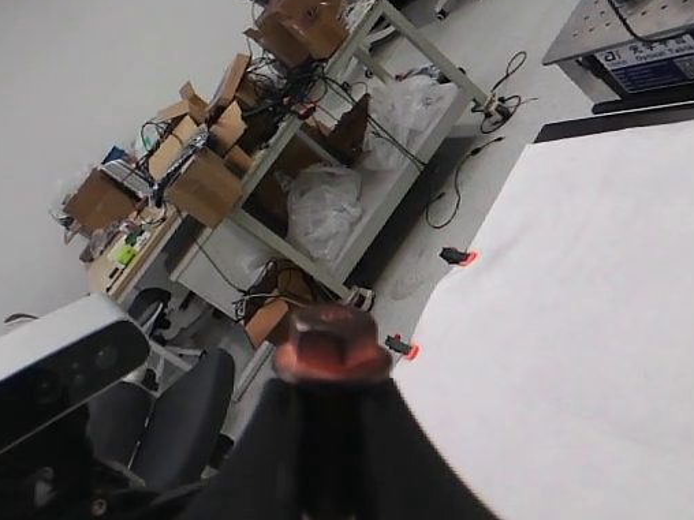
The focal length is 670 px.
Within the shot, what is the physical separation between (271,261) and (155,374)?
79.0 centimetres

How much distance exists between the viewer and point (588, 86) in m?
0.82

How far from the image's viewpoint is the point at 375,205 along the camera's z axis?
107.89 inches

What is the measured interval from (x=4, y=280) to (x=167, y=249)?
143.2 cm

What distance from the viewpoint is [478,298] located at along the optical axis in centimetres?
72.9

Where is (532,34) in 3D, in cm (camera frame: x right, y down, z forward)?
(85.0, -103.7, 307.4)

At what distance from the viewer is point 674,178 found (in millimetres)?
608

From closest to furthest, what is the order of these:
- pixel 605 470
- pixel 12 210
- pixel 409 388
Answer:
pixel 605 470 < pixel 409 388 < pixel 12 210

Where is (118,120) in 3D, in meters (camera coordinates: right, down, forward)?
(-1.495, -0.909, 4.308)

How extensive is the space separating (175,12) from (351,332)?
4.76 meters

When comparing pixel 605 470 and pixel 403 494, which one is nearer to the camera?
pixel 403 494

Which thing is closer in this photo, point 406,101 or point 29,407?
point 29,407

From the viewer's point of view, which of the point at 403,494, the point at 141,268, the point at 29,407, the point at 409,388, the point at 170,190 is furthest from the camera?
the point at 141,268

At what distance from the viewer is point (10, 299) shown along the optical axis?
413.2 cm

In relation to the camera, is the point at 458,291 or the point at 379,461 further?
the point at 458,291

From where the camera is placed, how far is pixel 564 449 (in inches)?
20.74

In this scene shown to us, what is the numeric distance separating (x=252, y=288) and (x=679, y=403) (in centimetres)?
242.7

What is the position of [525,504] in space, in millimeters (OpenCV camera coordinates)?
(134, 183, 527)

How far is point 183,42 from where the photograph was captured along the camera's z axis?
4436 mm

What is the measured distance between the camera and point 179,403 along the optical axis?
2.36 m

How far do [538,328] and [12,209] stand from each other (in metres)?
4.15

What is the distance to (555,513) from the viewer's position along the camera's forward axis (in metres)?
0.50

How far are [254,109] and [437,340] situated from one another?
2.00 m
